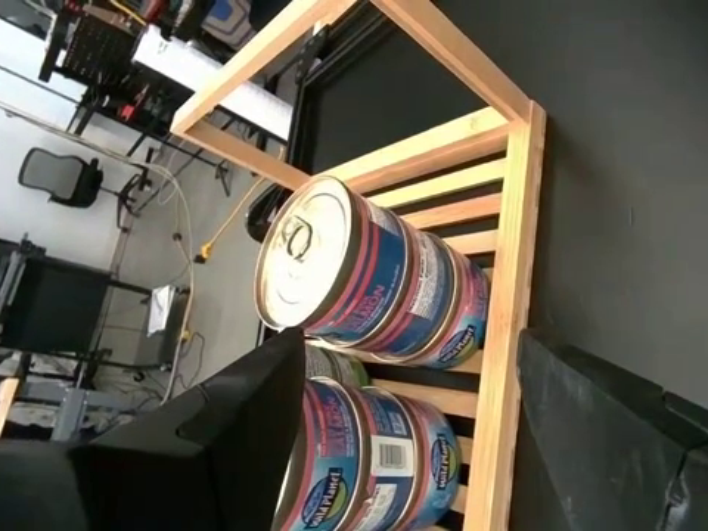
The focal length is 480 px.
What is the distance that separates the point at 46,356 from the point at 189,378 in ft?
2.899

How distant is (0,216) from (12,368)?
72.37 inches

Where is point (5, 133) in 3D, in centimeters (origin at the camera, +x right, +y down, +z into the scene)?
(-294.3, -111.4, 405.6)

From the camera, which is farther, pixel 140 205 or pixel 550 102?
pixel 140 205

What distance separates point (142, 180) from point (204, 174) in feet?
4.290

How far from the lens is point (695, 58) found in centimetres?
25.4

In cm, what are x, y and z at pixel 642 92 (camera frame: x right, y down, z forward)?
(16.7, -10.0, 27.2)

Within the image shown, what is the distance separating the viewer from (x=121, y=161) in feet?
15.156

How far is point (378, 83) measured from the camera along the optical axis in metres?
0.500

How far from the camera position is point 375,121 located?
482 millimetres

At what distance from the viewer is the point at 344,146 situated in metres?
0.515

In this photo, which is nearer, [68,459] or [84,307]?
[68,459]

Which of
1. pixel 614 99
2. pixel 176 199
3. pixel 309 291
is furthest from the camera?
pixel 176 199

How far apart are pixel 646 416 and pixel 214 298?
9.223ft

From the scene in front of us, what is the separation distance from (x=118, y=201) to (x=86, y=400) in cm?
250.7

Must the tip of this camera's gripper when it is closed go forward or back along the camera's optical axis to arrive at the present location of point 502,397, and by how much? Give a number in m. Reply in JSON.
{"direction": "forward", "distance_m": 0.151}

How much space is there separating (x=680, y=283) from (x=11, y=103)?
496.1 centimetres

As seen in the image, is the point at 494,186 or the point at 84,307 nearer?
the point at 494,186

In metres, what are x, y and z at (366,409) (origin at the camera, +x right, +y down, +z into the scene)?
(0.007, 0.075, 0.249)

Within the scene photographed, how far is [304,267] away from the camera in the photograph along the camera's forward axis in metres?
0.249

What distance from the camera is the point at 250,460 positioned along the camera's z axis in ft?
0.255

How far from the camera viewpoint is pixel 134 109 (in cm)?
229.9

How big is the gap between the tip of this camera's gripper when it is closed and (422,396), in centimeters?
22.4

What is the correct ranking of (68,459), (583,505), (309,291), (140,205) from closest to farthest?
(68,459) → (583,505) → (309,291) → (140,205)

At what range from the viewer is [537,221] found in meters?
0.299

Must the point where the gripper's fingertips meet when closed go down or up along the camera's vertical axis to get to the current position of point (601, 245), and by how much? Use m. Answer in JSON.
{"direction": "up", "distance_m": 0.031}

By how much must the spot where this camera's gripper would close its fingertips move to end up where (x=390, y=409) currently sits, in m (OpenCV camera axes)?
(0.008, 0.060, 0.155)
